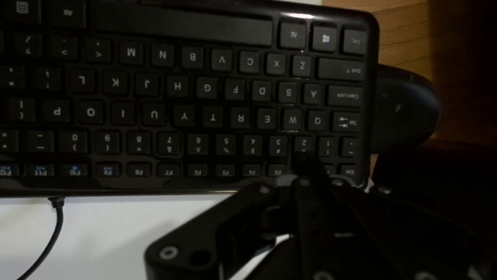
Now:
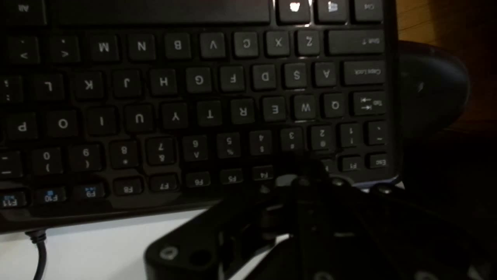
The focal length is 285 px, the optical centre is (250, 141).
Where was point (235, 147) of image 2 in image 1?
[231, 147]
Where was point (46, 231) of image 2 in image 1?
[65, 198]
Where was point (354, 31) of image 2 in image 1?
[340, 60]
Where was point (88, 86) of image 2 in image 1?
[115, 83]
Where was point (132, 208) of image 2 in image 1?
[140, 188]
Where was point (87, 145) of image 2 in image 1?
[107, 132]
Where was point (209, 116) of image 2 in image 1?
[212, 119]
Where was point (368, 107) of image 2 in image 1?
[344, 125]
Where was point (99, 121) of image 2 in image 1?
[120, 113]
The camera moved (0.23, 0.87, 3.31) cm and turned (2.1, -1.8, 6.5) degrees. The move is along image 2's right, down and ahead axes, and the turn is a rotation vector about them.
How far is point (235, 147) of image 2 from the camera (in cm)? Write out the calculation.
In image 1: (231, 147)
Lens distortion: small
With the camera's turn undone = (231, 147) rotated by (-2.1, 1.8, -6.5) degrees = (241, 159)
Shift in y = 159 - 147 = 12 px
Pixels from centre = 159 - 141 = 18 px
Depth = (focal length * move down - pixels from centre * move ahead) / shift = (285 * 0.87 - 18 * 3.31) / 12 = (247.95 - 59.58) / 12 = 188.37 / 12 = 15.7 cm
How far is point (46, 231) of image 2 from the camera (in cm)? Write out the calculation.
In image 1: (65, 198)
Lens distortion: small
With the camera's turn undone = (65, 198) rotated by (-2.1, 1.8, -6.5) degrees = (84, 228)
Shift in x = 84 - 46 = 38 px
Pixels from centre = 84 - 250 = -166 px
Depth = (focal length * move right - pixels from centre * move ahead) / shift = (285 * 0.23 - (-166) * 3.31) / 38 = (65.55 - (-549.46)) / 38 = 615.01 / 38 = 16.2 cm
